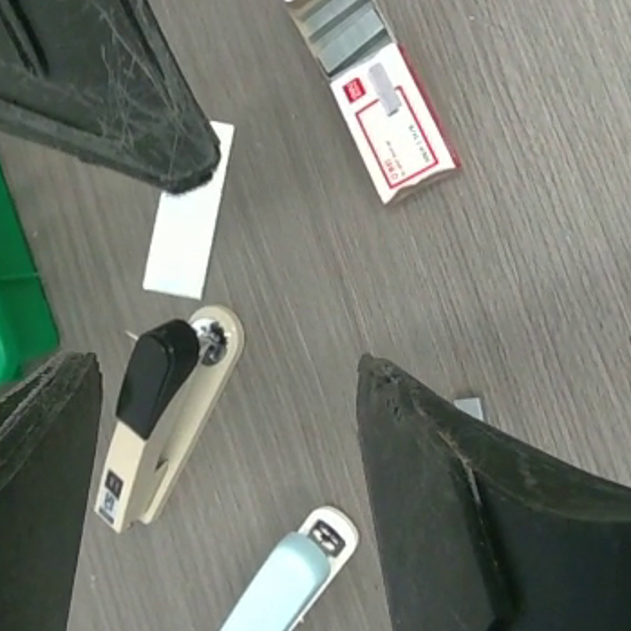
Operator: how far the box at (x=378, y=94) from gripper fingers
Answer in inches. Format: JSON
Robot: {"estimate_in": 9.2}
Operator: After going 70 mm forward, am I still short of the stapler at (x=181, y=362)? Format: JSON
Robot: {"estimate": true}
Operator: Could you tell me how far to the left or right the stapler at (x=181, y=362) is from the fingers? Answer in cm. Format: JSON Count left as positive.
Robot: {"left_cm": 2.7}
